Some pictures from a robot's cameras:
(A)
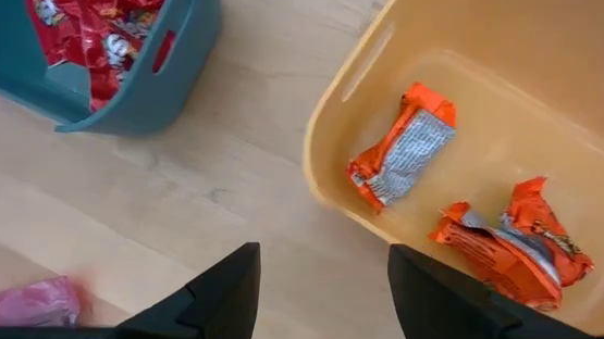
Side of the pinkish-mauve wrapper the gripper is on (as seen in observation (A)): right
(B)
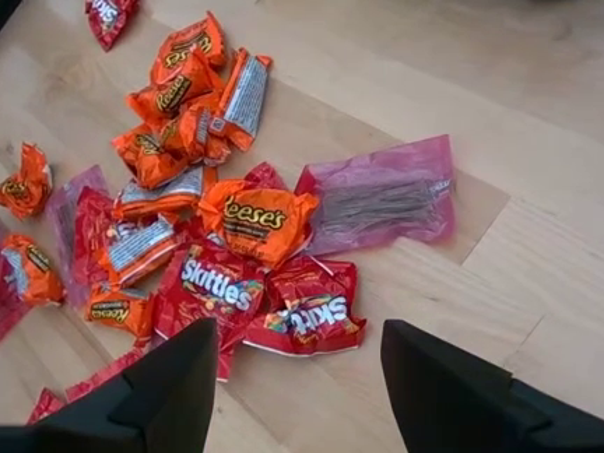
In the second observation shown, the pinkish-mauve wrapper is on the right.
